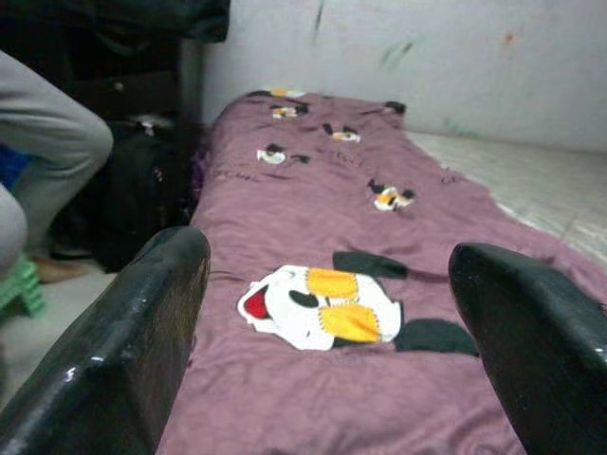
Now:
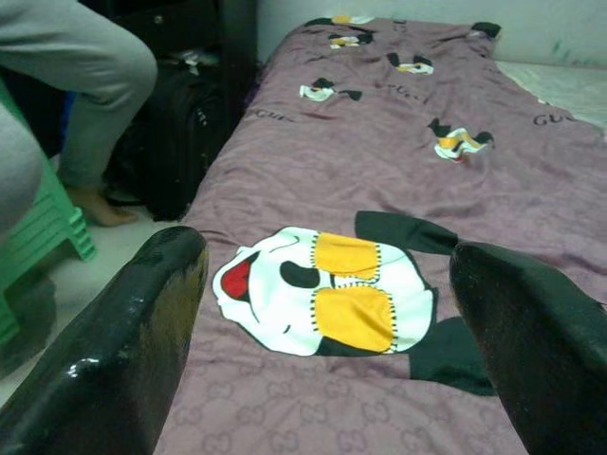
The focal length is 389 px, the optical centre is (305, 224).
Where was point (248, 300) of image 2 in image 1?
[270, 318]
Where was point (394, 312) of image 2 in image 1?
[376, 318]
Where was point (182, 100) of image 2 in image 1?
[144, 159]
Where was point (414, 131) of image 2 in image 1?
[357, 189]
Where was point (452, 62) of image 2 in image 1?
[373, 132]
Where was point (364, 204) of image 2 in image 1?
[333, 246]
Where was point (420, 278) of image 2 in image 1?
[388, 295]
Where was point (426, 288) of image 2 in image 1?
[393, 301]
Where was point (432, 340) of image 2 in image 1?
[404, 333]
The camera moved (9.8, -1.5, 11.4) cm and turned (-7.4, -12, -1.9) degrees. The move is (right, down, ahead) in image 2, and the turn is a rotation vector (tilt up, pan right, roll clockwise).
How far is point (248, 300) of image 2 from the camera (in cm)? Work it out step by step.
Match in image 1: (270, 318)
Lens distortion: small
With the camera's turn undone = (270, 318) rotated by (7.4, 12, 1.9) degrees = (350, 266)
Shift in x = 350 − 248 = 102 px
Pixels from centre = 350 − 305 = 45 px
Depth = (focal length × move right − pixels from centre × move ahead) ÷ shift = (389 × 9.8 − 45 × 11.4) ÷ 102 = (3812.2 − 513) ÷ 102 = 3299.2 ÷ 102 = 32.3 cm
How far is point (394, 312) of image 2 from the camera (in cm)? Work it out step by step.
Match in image 1: (376, 318)
Lens distortion: small
With the camera's turn undone = (376, 318) rotated by (7.4, 12, 1.9) degrees = (460, 274)
Shift in x = 460 − 394 = 66 px
Pixels from centre = 460 − 305 = 155 px
Depth = (focal length × move right − pixels from centre × move ahead) ÷ shift = (389 × 9.8 − 155 × 11.4) ÷ 66 = (3812.2 − 1767) ÷ 66 = 2045.2 ÷ 66 = 31.0 cm
